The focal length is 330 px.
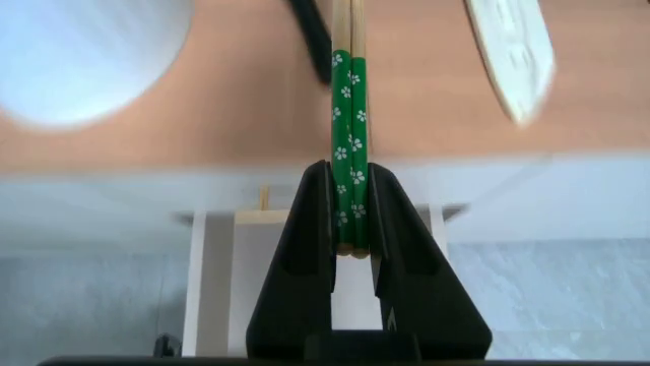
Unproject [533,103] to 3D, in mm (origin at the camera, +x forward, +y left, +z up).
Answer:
(201, -128, 48)

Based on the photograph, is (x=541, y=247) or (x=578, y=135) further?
(x=541, y=247)

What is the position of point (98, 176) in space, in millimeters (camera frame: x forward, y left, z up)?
(204, 140, 3)

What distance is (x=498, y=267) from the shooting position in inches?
33.81

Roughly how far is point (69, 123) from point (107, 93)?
3.6 centimetres

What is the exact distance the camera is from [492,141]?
0.658ft

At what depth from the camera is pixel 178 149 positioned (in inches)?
7.83

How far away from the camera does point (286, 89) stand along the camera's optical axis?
0.212 metres

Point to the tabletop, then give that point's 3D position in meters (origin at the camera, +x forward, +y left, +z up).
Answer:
(427, 112), at (0.206, -0.064, 0.043)

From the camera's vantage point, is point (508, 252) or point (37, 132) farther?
point (508, 252)

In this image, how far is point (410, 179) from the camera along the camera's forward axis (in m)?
0.272

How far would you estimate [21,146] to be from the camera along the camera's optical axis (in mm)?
203

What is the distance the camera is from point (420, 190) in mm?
308

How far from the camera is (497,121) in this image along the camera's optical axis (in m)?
0.204

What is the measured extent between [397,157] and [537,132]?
0.289 feet

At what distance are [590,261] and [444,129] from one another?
0.936 meters

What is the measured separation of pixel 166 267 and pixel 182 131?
82.4 cm
